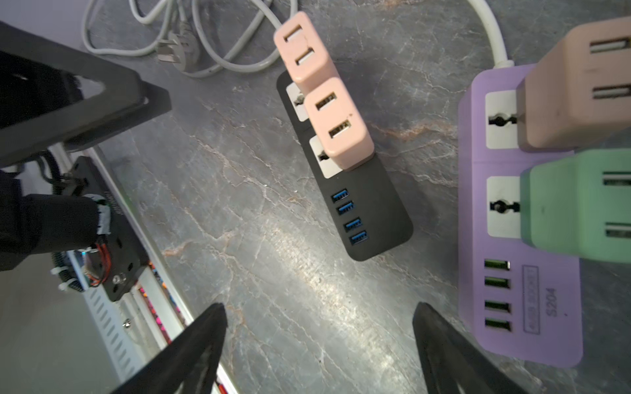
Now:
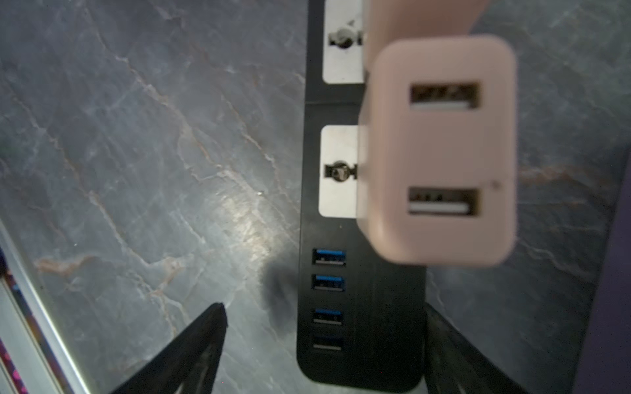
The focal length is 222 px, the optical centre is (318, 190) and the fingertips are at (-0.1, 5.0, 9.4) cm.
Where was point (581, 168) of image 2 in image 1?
[433, 122]
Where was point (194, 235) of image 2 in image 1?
[236, 216]
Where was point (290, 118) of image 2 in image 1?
[275, 141]
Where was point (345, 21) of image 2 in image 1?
[297, 92]
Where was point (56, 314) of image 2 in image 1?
[174, 279]
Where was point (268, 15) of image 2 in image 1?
[257, 93]
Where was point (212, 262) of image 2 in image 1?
[247, 229]
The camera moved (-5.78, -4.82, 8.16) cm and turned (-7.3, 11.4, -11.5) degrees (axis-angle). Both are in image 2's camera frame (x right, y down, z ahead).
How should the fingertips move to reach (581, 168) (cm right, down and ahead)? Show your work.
In image 1: (433, 122)
Lens distortion: small
Corrected for the turn = (433, 122) rotated by (7.3, -11.4, 11.5) degrees = (398, 116)
Disparity in x = 398 - 581 = -183 px
Pixels from centre = 398 - 318 = 80 px
Depth = (focal length * move right - pixels from centre * move ahead) / disparity = (222 * (-5.78) - 80 * 8.16) / (-183) = (-1283.16 - 652.8) / (-183) = -1935.96 / (-183) = 10.6 cm
Right of the camera ≈ 12.6 cm
Down from the camera ≈ -0.9 cm
Offset = (right, down, depth) - fingertips = (12.6, -0.9, 10.6) - (-0.1, 5.0, 9.4) = (12.7, -5.9, 1.2) cm
Is that point where the fingertips would close? no
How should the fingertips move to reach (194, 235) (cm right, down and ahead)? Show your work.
In image 1: (236, 216)
Lens distortion: small
Corrected for the turn = (236, 216) rotated by (7.3, -11.4, 11.5) degrees = (180, 166)
Disparity in y = 166 - 235 = -69 px
Pixels from centre = 166 - 190 = -24 px
Depth = (focal length * move down - pixels from centre * move ahead) / disparity = (222 * (-4.82) - (-24) * 8.16) / (-69) = (-1070.04 - (-195.84)) / (-69) = -874.2 / (-69) = 12.7 cm
Right of the camera ≈ -7.1 cm
Down from the camera ≈ 2.4 cm
Offset = (right, down, depth) - fingertips = (-7.1, 2.4, 12.7) - (-0.1, 5.0, 9.4) = (-7.0, -2.6, 3.3) cm
Is that point where the fingertips would close? no
